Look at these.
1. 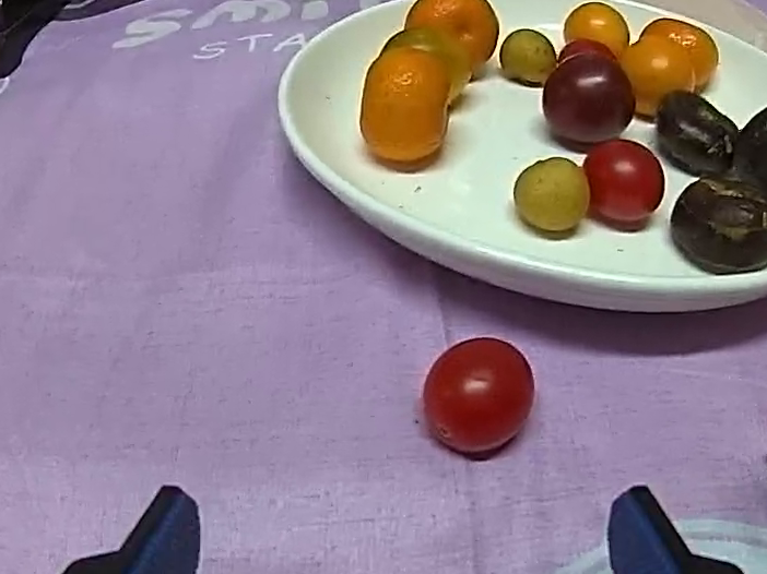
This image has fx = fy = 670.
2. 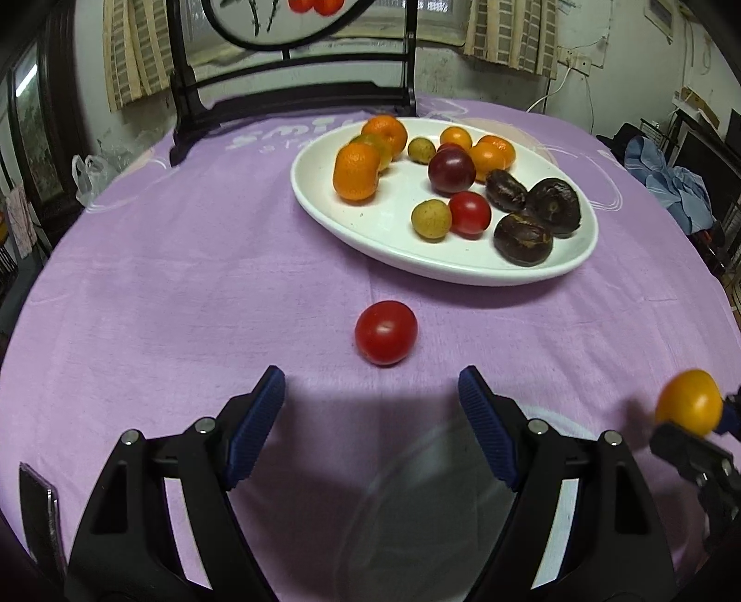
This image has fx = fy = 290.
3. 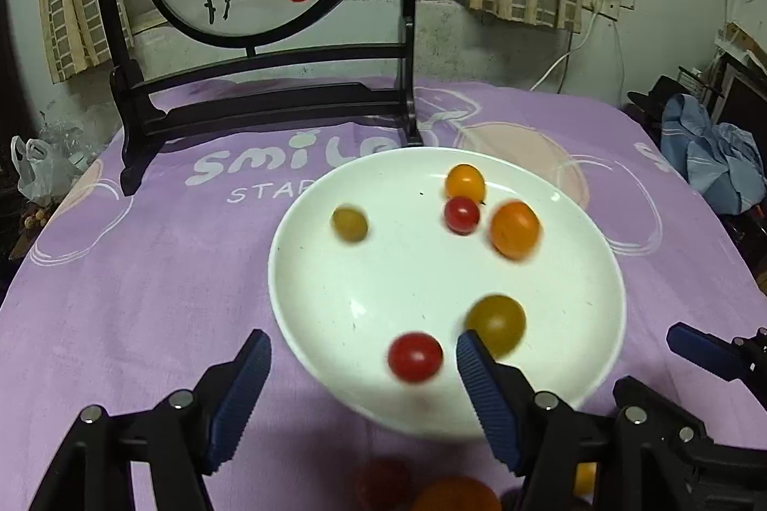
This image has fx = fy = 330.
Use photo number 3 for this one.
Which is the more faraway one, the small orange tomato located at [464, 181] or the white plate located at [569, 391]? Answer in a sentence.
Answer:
Between the small orange tomato located at [464, 181] and the white plate located at [569, 391], the more distant from the lens is the small orange tomato.
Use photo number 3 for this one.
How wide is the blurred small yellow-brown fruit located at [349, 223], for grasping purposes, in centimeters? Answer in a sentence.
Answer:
Measured across, the blurred small yellow-brown fruit located at [349, 223] comes to 2.7 centimeters.
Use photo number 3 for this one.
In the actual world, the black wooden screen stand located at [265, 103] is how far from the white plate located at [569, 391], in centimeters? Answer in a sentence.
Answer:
The estimated distance from the white plate located at [569, 391] to the black wooden screen stand located at [265, 103] is 39.6 centimeters.
